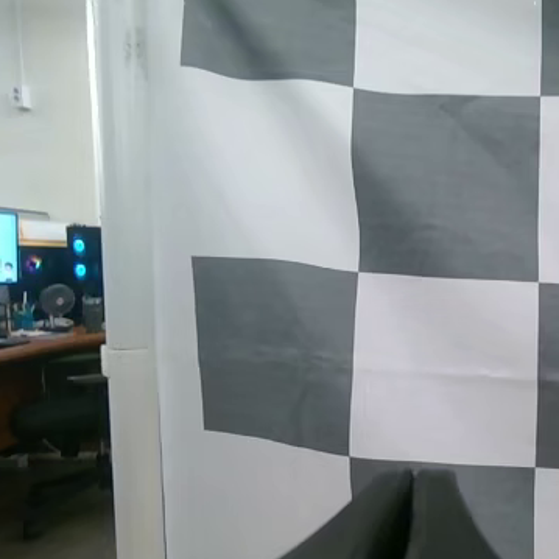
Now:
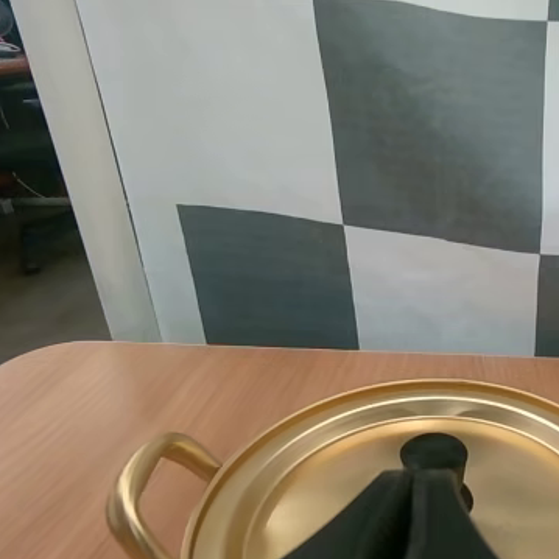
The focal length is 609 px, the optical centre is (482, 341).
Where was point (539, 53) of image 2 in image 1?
[529, 492]
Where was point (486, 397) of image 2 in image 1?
out of view
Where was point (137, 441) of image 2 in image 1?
out of view
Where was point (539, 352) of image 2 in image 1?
out of view
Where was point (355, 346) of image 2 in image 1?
out of view
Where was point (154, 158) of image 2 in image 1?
[199, 554]
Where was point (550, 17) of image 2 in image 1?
[537, 465]
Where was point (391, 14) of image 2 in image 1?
[410, 463]
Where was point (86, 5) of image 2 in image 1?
[168, 439]
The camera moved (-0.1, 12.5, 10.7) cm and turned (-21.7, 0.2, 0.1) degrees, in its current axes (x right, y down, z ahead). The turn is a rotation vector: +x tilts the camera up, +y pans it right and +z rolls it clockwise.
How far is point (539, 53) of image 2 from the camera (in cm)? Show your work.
In image 1: (529, 492)
Lens distortion: small
Corrected for the turn = (529, 492) rotated by (21.7, -0.2, -0.1) degrees = (526, 258)
Shift in y = 258 - 53 = 205 px
Pixels from centre = 258 - 341 = -83 px
Depth = (focal length * move down - pixels from centre * move ahead) / shift = (609 * 12.5 - (-83) * 10.7) / 205 = (7612.5 - (-888.1)) / 205 = 8500.6 / 205 = 41.5 cm
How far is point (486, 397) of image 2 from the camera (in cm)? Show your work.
In image 1: out of view, so can't triangulate
Depth by eye ~ 26.7 cm
